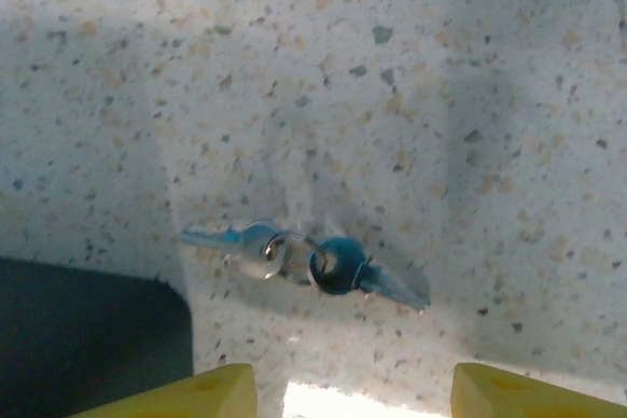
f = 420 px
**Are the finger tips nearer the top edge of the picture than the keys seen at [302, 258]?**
No.

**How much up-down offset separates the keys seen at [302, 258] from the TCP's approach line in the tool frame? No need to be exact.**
Up: 2 centimeters.

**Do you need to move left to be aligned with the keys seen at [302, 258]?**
Yes.

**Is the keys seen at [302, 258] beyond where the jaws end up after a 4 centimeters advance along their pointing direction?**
No.

